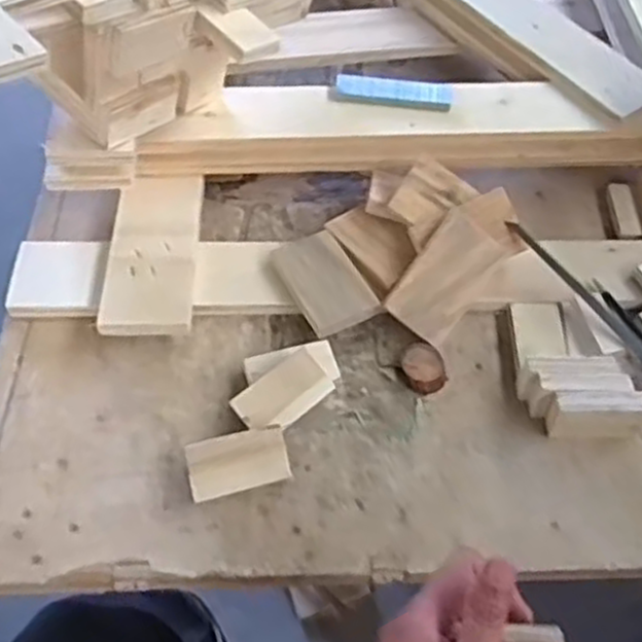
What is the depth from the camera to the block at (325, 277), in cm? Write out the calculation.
Edge pixels: (294, 240), (355, 326)
Actual span across the line of sight: about 8.9 cm
Span in the image = sqrt((355 - 294)^2 + (326 - 240)^2) = 105 px
Focal length: about 810 px
Distance from the camera = focal length * actual span / span in the image = 810 * 8.9 / 105 = 68.7 cm
